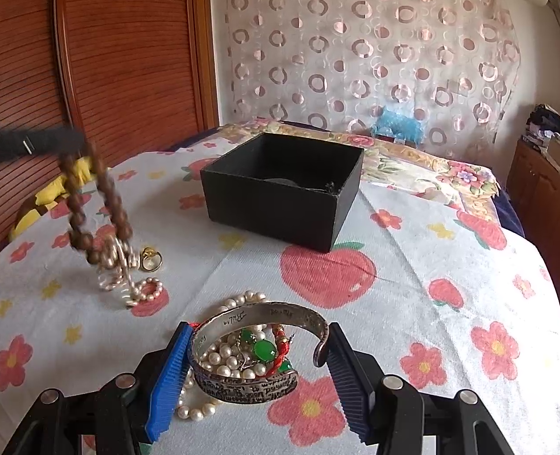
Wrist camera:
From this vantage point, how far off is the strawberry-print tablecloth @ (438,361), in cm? Its depth is about 14.4 centimetres.
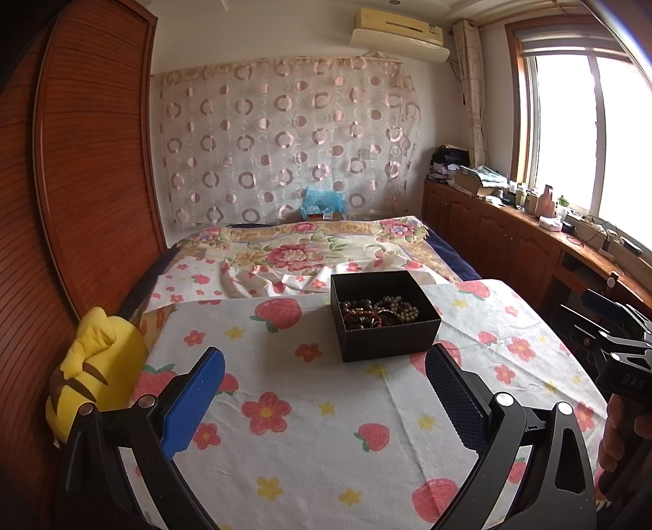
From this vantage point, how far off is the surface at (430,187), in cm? Its depth is about 206.0 centimetres.
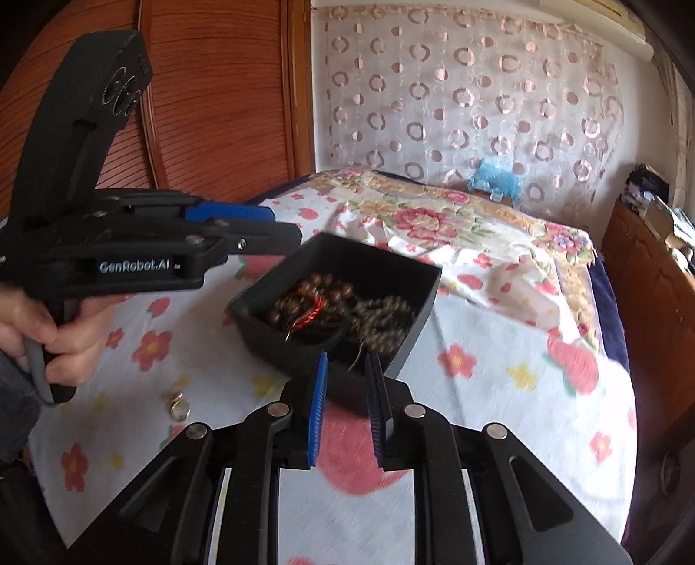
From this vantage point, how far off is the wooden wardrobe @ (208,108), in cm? Its depth is about 70.7 centimetres.
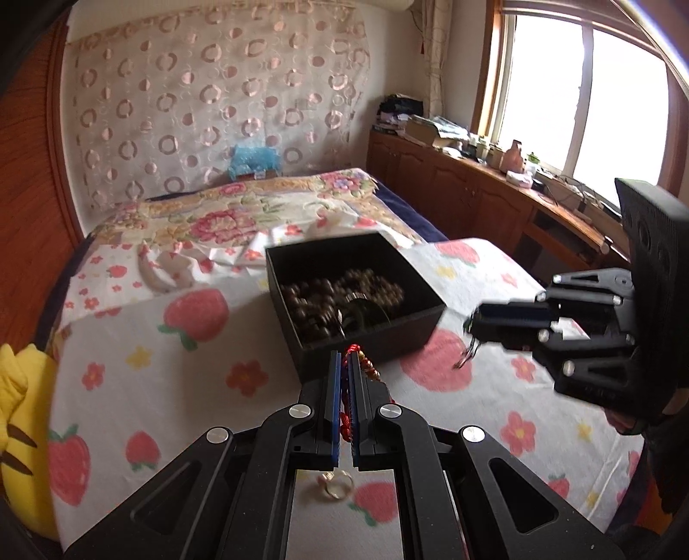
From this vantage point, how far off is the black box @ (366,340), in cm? Its depth is about 18.8 centimetres.
